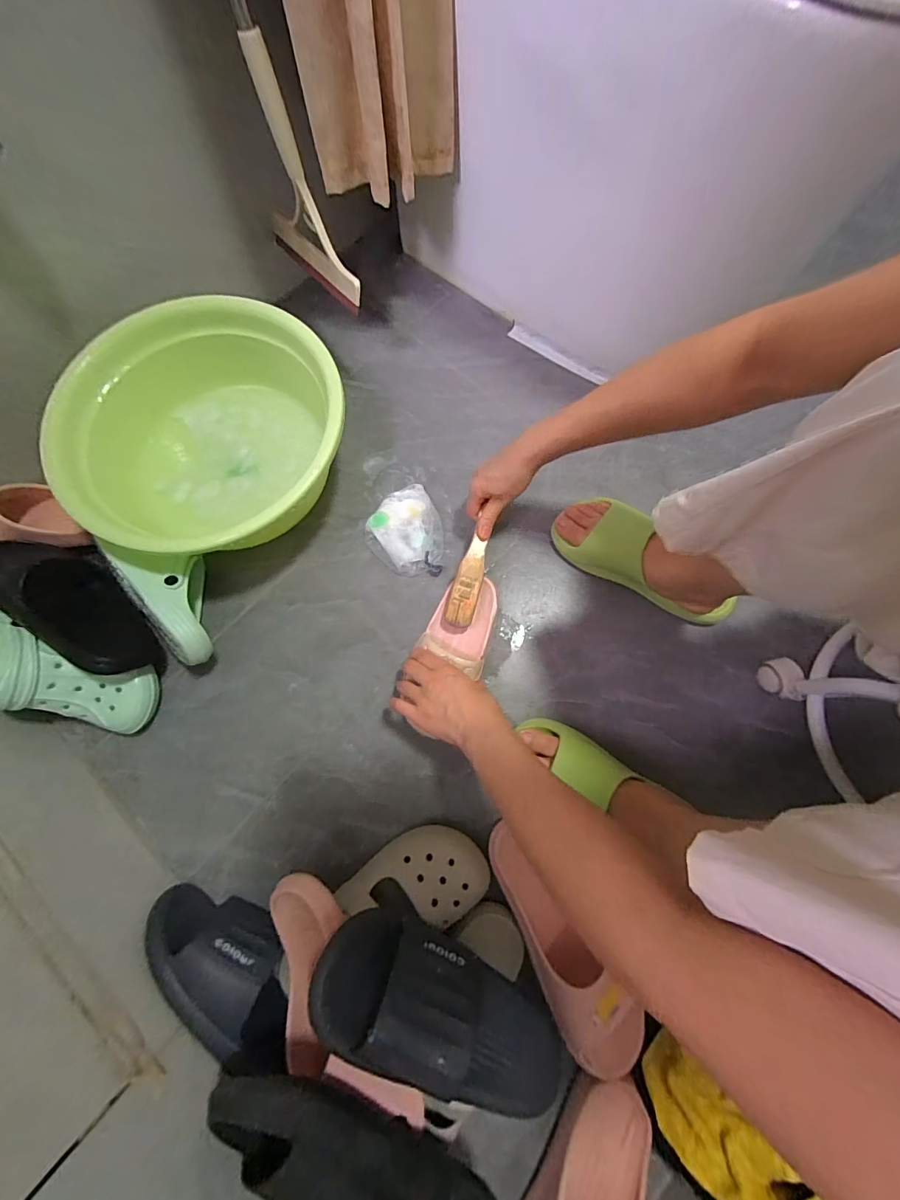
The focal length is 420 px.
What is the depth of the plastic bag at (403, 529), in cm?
61.4
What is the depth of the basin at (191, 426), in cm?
58.3
